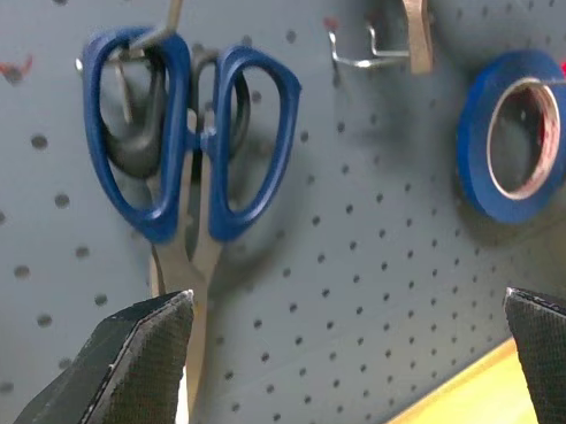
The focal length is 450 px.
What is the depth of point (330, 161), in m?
0.25
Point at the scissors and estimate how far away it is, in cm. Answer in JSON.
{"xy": [163, 221], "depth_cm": 17.1}
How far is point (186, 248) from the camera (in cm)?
19.0
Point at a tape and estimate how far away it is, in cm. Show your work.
Position in the image: (511, 74)
Edge pixels: (504, 222), (523, 51)
Span in pixels = √((523 - 504)² + (222 - 51)²) = 172 px
Actual span ≈ 11.6 cm
Depth = focal length × actual span / span in pixels = 450 × 11.6 / 172 = 30.3 cm
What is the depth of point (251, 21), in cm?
21.2
